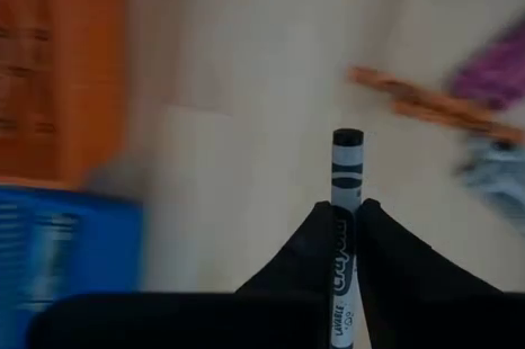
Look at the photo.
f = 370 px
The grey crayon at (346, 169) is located 0.7 inches from the end effector's fingertips.
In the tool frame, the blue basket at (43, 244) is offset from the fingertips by 7.8 inches to the left, 3.7 inches down and 4.9 inches forward.
